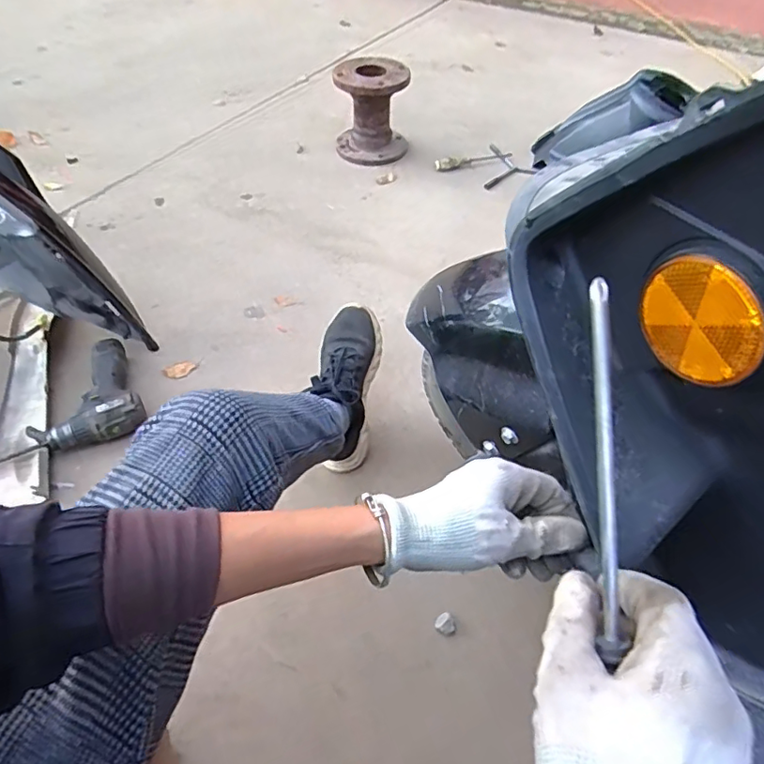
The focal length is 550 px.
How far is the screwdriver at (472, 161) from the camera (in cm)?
134.8
